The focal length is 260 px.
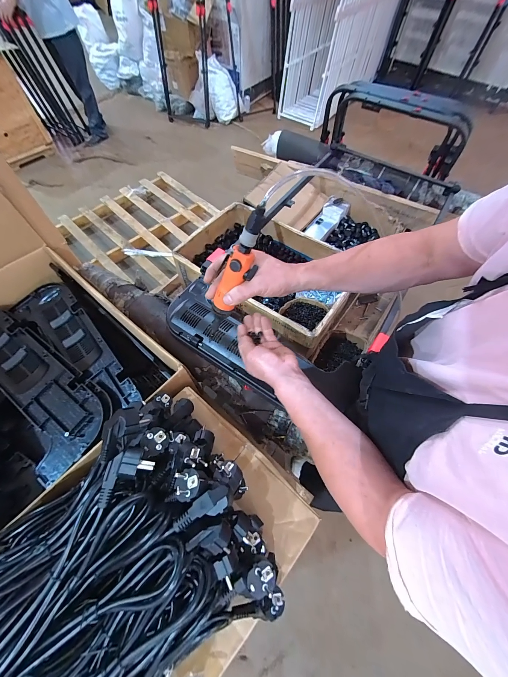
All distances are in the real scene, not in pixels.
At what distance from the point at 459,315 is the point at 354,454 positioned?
0.232m

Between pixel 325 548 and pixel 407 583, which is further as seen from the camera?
pixel 325 548

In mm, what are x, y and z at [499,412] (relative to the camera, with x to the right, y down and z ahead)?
(211, 63, 224)

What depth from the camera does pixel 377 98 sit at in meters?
0.921

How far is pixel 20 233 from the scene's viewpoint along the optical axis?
25.12 inches

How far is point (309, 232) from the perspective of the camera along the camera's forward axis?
1.036 meters

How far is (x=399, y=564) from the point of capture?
269 millimetres

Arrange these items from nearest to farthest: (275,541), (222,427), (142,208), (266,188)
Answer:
(275,541)
(222,427)
(266,188)
(142,208)

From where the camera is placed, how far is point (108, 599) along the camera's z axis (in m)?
0.296

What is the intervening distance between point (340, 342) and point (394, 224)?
0.504m

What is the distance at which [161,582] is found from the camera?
0.990 ft

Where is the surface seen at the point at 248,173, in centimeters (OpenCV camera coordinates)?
(-2.7, -78.2, 123.6)

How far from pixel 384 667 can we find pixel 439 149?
2021 millimetres

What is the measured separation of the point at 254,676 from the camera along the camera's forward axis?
98.9 centimetres

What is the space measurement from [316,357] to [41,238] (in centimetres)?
82.6

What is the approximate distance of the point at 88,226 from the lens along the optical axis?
82.41 inches

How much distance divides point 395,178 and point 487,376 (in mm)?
1041

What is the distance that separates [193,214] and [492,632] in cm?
230.3

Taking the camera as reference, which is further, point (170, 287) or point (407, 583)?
point (170, 287)

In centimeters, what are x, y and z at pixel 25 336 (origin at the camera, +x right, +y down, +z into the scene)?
(-55.0, -0.6, 63.6)

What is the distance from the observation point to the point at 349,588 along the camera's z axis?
1.172m

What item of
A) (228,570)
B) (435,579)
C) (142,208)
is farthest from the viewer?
(142,208)

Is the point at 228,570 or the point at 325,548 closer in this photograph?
the point at 228,570
